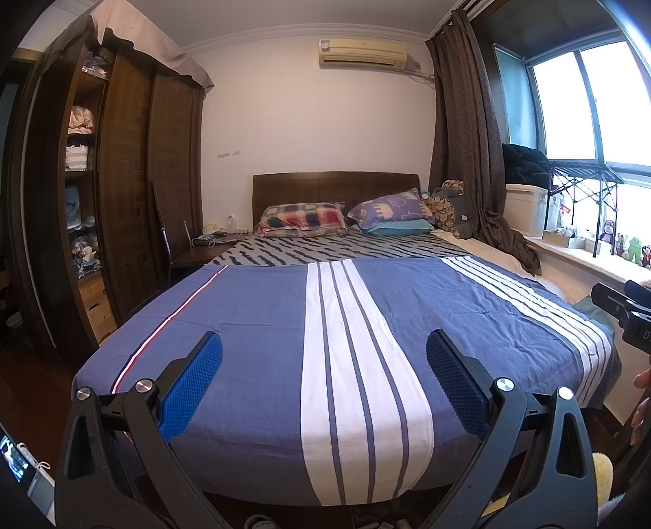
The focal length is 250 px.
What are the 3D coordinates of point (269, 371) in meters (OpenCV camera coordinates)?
(-0.108, 0.205, 0.431)

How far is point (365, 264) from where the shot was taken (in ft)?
3.527

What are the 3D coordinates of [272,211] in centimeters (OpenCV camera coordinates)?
(-40.8, -38.1, 183.4)

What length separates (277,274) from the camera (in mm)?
1007

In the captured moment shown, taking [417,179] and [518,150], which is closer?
[518,150]

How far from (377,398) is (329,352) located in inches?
6.20

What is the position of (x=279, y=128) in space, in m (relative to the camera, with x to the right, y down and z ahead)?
(-0.422, -1.193, 1.989)

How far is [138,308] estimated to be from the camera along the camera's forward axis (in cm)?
128.9

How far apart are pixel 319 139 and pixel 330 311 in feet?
5.948

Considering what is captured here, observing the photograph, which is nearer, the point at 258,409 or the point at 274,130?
the point at 258,409

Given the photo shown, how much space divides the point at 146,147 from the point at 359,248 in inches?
62.94

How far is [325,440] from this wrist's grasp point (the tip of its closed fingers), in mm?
276

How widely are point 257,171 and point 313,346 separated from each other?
76.88 inches

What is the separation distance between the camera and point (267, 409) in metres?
0.341

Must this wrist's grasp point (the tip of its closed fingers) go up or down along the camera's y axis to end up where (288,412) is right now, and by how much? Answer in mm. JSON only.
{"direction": "down", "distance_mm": 197}

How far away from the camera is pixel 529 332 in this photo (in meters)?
0.471

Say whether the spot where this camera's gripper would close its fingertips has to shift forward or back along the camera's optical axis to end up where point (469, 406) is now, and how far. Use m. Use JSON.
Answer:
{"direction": "back", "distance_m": 0.063}

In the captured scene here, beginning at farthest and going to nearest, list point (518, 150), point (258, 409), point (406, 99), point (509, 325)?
point (406, 99)
point (518, 150)
point (509, 325)
point (258, 409)

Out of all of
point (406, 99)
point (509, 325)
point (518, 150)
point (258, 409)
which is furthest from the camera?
point (406, 99)

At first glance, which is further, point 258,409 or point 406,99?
point 406,99

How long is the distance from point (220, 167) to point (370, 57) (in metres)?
1.710

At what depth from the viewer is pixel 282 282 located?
2.948 ft

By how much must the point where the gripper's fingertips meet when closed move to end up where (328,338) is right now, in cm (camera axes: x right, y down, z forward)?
(0.4, 13.4, 41.2)

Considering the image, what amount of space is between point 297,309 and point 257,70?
2.324 metres

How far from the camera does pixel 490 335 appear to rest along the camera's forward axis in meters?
0.481

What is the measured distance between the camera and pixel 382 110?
1.947m

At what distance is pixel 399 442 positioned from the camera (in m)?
0.291
